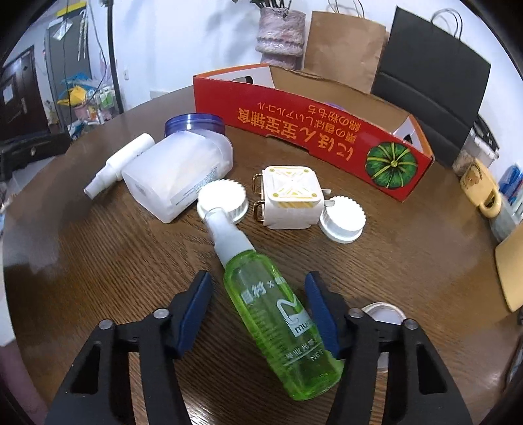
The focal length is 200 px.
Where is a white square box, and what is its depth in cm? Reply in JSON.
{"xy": [291, 196], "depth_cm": 13.6}
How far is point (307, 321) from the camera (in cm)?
9.0
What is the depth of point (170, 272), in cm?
12.7
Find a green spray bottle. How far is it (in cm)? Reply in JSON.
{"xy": [278, 314], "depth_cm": 8.9}
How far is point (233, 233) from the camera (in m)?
0.124
